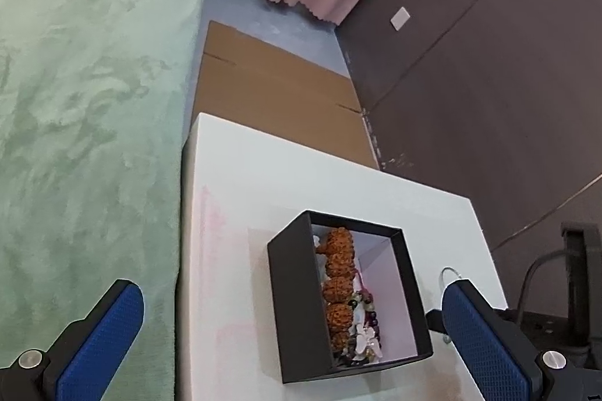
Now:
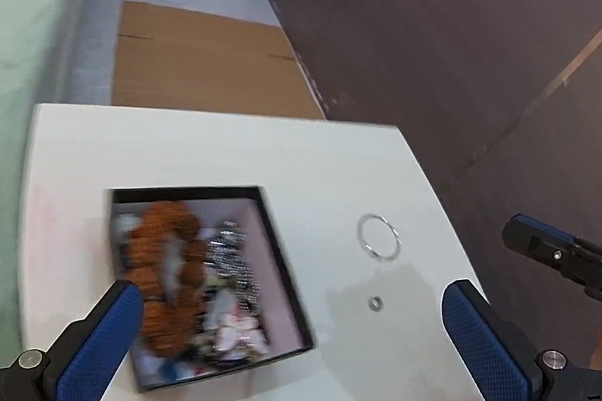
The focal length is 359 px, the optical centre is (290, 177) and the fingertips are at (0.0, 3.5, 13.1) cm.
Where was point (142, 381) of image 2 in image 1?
[315, 370]
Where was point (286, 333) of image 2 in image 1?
[403, 344]
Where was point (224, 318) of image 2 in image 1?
[358, 327]
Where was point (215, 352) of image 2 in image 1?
[351, 353]
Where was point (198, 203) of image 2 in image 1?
[356, 234]
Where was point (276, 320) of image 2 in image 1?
[393, 333]
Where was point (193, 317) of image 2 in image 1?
[345, 322]
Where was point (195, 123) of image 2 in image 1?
[331, 164]
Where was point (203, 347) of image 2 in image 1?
[347, 347]
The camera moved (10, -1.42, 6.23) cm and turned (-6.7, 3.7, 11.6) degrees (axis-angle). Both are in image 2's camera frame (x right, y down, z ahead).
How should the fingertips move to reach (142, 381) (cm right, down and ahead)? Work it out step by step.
In image 1: (315, 370)
Lens distortion: too large to triangulate
Depth ~ 14.2 cm
Right of the camera ~ -7.1 cm
Down from the camera ~ 9.8 cm
From the fingertips = (right, down, depth) - fingertips = (-7.1, 9.8, 14.2) - (0.0, 3.5, 13.1) = (-7.1, 6.3, 1.1) cm
Would closing now pinch that exact spot? no
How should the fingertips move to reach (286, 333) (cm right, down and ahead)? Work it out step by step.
In image 1: (403, 344)
Lens distortion: too large to triangulate
Depth ~ 21.4 cm
Right of the camera ~ -0.2 cm
Down from the camera ~ 10.0 cm
From the fingertips = (right, down, depth) - fingertips = (-0.2, 10.0, 21.4) - (0.0, 3.5, 13.1) = (-0.2, 6.5, 8.3) cm
Would closing now pinch that exact spot? no
